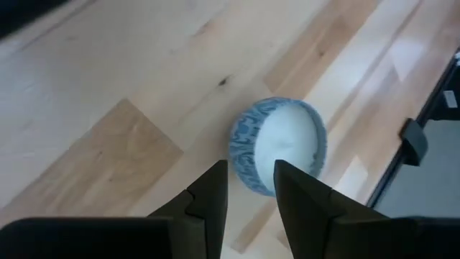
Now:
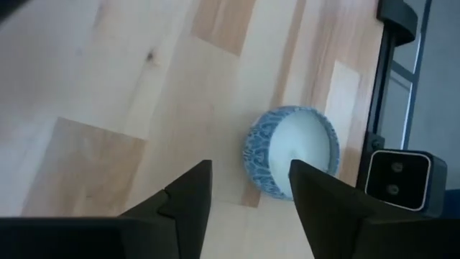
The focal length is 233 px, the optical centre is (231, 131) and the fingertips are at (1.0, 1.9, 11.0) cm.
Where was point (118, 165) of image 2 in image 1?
[150, 162]
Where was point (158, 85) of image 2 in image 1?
[217, 109]
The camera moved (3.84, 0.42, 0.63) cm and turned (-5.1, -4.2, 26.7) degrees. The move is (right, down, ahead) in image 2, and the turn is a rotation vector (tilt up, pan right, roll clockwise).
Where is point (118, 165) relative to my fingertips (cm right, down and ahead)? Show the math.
Match in image 1: (150, 162)
Lens distortion: small
Without the rotation = (150, 162) rotated by (5.1, 4.2, -26.7) degrees = (186, 169)
Shift in x = 186 - 118 = 68 px
Pixels from centre = 186 - 231 = -45 px
Depth = (focal length * move right - pixels from centre * move ahead) / shift = (233 * 3.84 - (-45) * 0.63) / 68 = (894.72 - (-28.35)) / 68 = 923.07 / 68 = 13.6 cm
Right of the camera = (x - centre x) * depth / focal length = (118 - 231) * 13.6 / 233 = -6.6 cm
Down from the camera = (y - centre y) * depth / focal length = (165 - 131) * 13.6 / 233 = 2.0 cm
From the fingertips = (right, down, depth) - fingertips = (-6.6, 2.0, 13.6) - (1.0, 1.9, 11.0) = (-7.6, 0.1, 2.6) cm
Is that point where the fingertips would close? no
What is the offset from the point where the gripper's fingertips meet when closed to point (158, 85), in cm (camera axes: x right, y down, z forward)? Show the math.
Match in image 1: (217, 109)
Lens distortion: small
Without the rotation = (217, 109) rotated by (5.1, 4.2, -26.7) degrees = (220, 94)
Shift in x = 220 - 158 = 62 px
Pixels from centre = 220 - 231 = -11 px
Depth = (focal length * move right - pixels from centre * move ahead) / shift = (233 * 3.84 - (-11) * 0.63) / 62 = (894.72 - (-6.93)) / 62 = 901.65 / 62 = 14.5 cm
Right of the camera = (x - centre x) * depth / focal length = (158 - 231) * 14.5 / 233 = -4.5 cm
Down from the camera = (y - centre y) * depth / focal length = (85 - 131) * 14.5 / 233 = -2.9 cm
From the fingertips = (right, down, depth) - fingertips = (-4.5, -2.9, 14.5) - (1.0, 1.9, 11.0) = (-5.5, -4.8, 3.5) cm
Is that point where the fingertips would close? no
